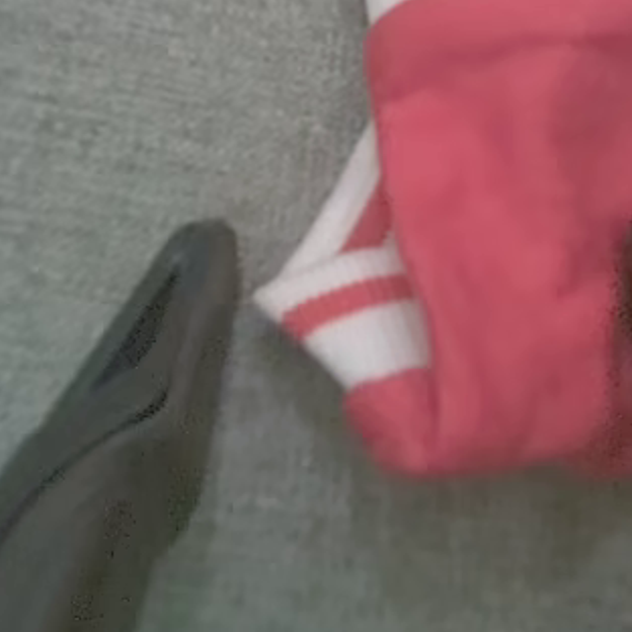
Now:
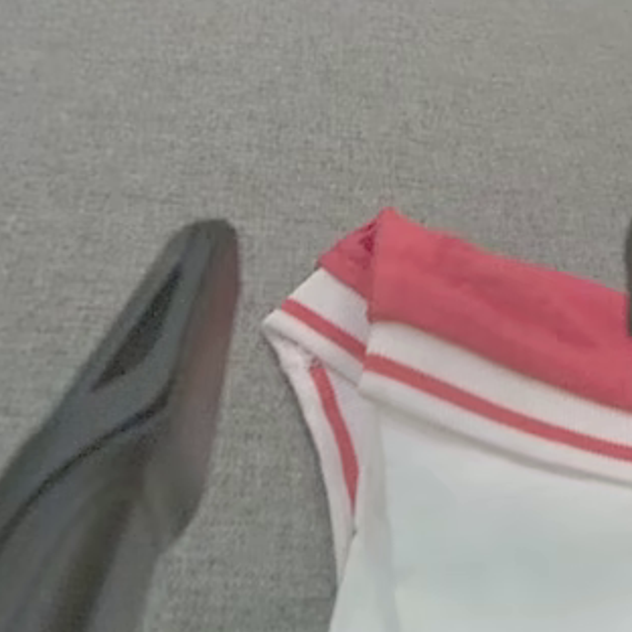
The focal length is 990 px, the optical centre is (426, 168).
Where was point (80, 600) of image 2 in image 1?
on the gripper
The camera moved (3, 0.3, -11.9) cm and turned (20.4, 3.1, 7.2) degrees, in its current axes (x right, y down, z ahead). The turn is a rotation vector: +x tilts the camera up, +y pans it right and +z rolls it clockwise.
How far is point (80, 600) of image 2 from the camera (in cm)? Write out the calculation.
In image 1: it moves with the camera, so can't triangulate
Estimated depth ≈ 6.6 cm
